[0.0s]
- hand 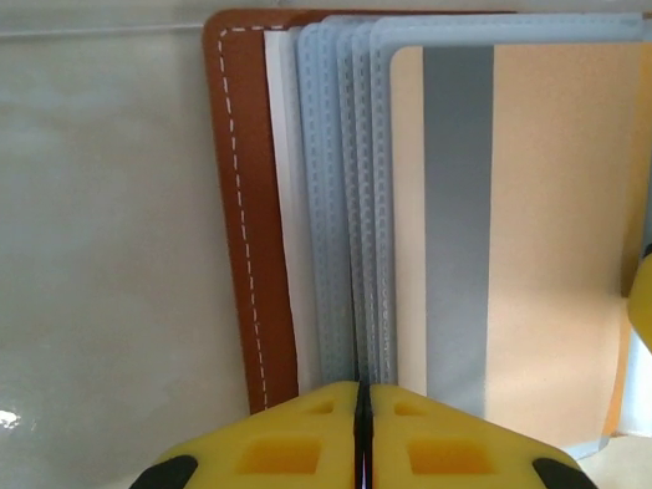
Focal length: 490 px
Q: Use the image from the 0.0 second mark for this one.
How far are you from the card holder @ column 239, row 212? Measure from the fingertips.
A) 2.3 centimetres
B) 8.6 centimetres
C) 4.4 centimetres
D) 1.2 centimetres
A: C)
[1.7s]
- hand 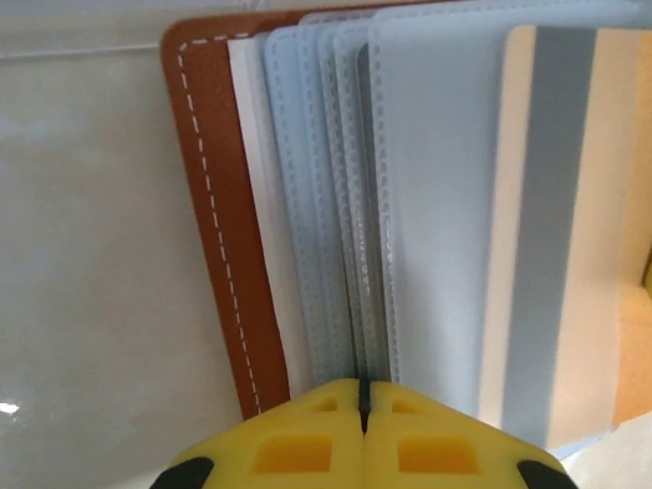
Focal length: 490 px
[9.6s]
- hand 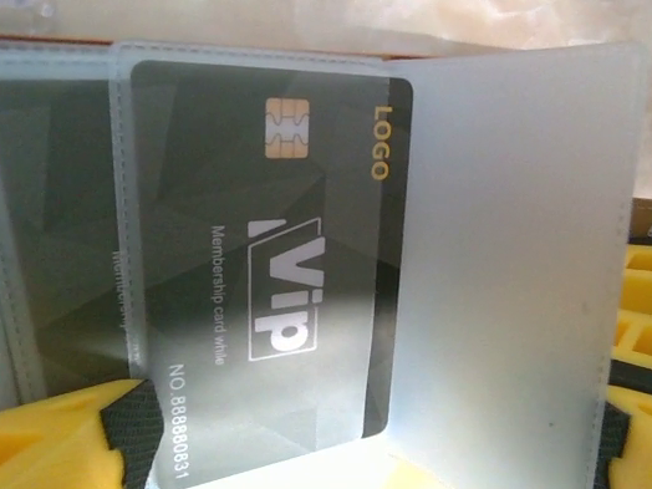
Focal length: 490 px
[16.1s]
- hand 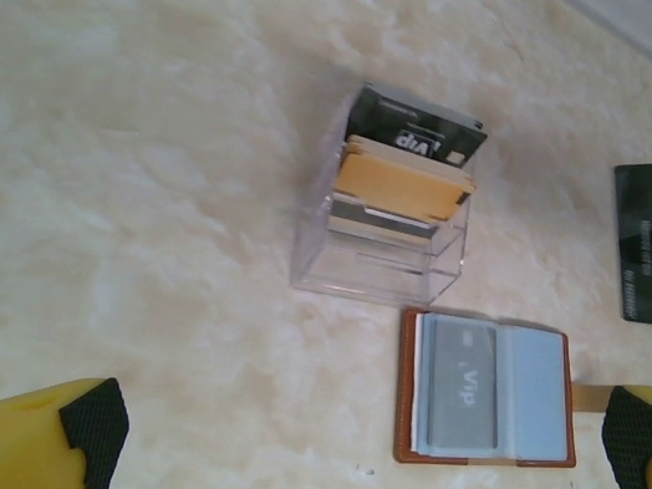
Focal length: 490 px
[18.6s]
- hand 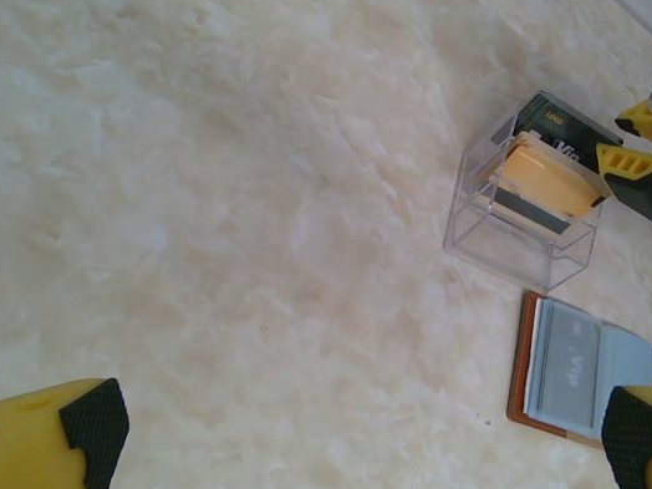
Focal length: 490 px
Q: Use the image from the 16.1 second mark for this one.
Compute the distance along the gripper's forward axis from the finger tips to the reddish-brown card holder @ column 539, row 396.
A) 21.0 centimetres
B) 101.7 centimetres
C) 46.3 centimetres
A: A)
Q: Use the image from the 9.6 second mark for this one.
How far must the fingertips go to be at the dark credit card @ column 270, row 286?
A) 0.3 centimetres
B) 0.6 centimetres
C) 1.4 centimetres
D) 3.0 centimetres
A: D)
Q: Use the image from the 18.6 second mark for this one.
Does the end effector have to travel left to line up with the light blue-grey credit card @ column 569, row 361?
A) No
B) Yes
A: A)
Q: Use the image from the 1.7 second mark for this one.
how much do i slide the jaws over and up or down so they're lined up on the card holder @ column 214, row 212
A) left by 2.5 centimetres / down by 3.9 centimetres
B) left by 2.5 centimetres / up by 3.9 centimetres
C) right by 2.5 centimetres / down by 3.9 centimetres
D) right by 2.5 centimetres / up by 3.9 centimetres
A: B)
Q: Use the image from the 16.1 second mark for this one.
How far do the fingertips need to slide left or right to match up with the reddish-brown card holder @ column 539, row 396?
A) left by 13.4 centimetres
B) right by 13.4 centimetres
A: B)
